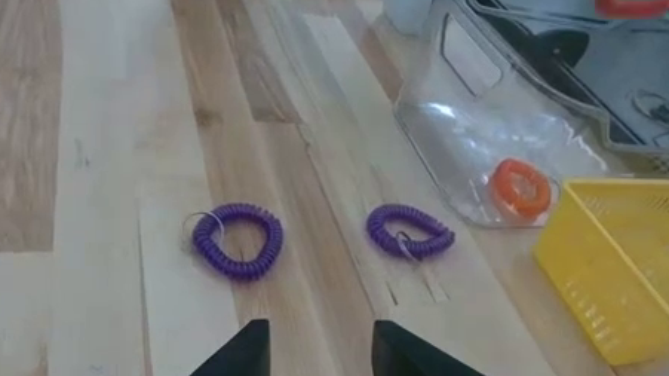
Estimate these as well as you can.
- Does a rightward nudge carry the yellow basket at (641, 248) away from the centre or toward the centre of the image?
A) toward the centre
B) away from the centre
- B)
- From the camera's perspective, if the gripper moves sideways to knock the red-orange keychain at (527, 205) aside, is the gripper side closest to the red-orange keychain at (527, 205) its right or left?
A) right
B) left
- A)
